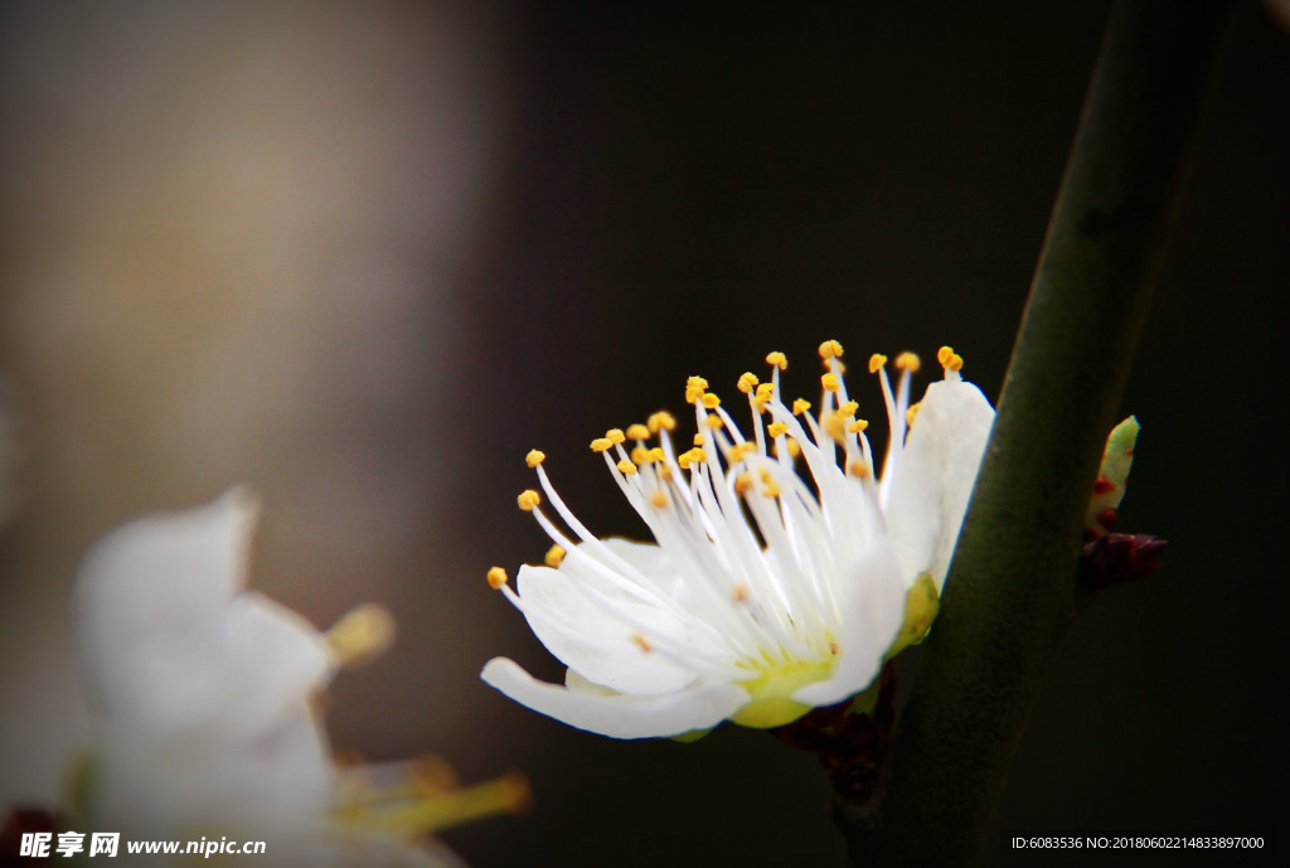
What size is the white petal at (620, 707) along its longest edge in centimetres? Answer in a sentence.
The longest visible dimension of the white petal at (620, 707) is 1.1 cm.
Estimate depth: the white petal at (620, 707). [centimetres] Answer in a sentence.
The distance from the camera to the white petal at (620, 707) comes out to 6.8 cm.
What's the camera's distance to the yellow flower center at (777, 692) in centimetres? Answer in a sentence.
The camera is separated from the yellow flower center at (777, 692) by 7.0 cm.
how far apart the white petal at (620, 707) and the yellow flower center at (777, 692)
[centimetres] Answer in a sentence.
The segment joining the white petal at (620, 707) and the yellow flower center at (777, 692) has a length of 0.7 cm.
